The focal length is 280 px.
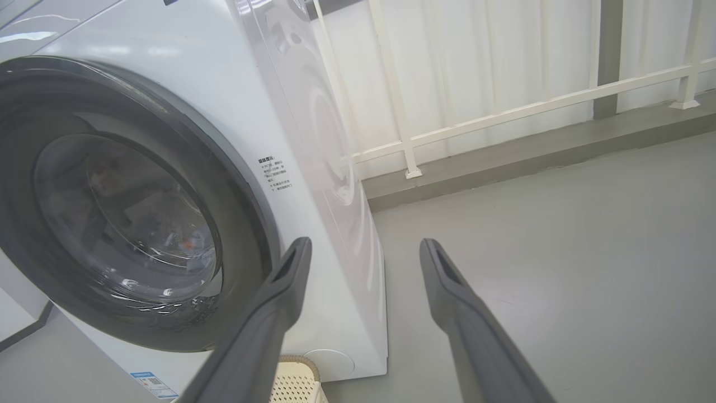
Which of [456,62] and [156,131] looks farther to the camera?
[456,62]

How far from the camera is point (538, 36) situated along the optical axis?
104.2 cm

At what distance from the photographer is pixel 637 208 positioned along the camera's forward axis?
0.772 m

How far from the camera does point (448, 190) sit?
3.918ft

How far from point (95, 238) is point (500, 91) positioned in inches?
55.78

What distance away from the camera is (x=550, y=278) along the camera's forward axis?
0.669 meters

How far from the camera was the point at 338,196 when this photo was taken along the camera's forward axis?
52.0 centimetres

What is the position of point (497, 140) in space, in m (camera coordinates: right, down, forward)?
(0.688, -0.403, 1.310)

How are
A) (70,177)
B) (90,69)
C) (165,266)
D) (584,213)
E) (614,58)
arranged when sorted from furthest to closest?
(614,58)
(584,213)
(165,266)
(70,177)
(90,69)

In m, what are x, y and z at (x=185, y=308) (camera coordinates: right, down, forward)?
(-0.298, 0.149, 0.479)

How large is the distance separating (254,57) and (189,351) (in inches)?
20.17

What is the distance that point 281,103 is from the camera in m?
0.346

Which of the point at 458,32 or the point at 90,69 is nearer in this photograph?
the point at 90,69

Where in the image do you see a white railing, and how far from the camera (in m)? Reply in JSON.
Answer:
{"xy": [503, 112], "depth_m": 1.164}

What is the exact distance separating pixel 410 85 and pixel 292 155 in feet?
3.329

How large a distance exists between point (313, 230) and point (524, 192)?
3.146ft

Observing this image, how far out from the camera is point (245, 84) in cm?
31.1

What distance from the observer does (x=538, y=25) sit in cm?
102.4
